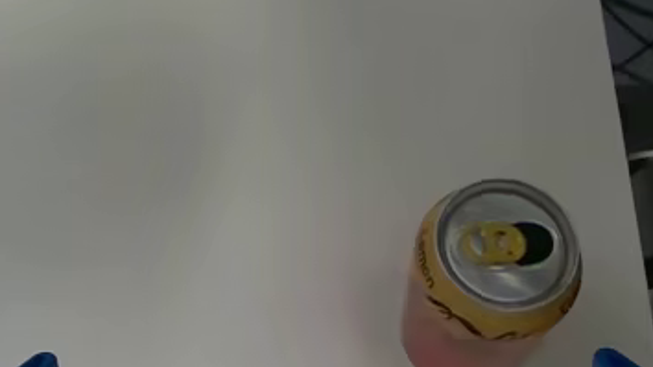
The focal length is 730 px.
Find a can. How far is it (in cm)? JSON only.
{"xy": [482, 279], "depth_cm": 26.9}
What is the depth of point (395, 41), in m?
0.48
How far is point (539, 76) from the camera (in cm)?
46.3
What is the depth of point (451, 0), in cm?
49.6
